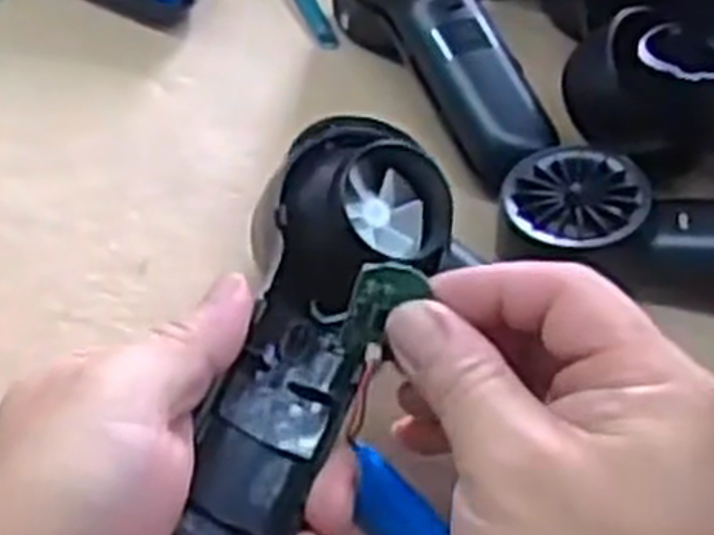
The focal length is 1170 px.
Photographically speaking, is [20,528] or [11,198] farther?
[11,198]

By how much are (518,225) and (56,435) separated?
23.2cm

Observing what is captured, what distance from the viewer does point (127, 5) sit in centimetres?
55.8

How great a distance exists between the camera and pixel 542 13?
1.981ft

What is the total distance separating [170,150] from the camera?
515 millimetres

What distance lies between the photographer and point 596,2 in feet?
1.814

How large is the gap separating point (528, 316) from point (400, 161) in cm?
6.6

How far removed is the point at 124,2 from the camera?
0.557 metres

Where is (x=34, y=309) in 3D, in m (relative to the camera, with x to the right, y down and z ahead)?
(-0.127, 0.017, 0.452)

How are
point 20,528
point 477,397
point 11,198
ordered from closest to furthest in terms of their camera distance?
point 20,528 → point 477,397 → point 11,198

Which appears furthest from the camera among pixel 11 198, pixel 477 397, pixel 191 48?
pixel 191 48

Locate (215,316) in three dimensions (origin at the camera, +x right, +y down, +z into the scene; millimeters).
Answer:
(-42, 15, 343)

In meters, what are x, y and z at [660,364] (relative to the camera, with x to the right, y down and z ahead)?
(0.080, 0.026, 0.325)

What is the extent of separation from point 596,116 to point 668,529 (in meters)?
0.238

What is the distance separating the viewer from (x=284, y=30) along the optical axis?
0.570 m

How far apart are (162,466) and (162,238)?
0.188 meters

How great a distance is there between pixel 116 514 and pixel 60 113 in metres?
0.265

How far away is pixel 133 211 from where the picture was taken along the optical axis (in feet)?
1.612

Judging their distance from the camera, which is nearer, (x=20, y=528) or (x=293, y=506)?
(x=20, y=528)

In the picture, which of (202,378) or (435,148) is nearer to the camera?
(202,378)

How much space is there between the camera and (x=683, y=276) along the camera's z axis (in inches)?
18.73

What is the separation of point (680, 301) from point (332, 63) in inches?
7.60

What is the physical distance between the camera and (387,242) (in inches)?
14.66
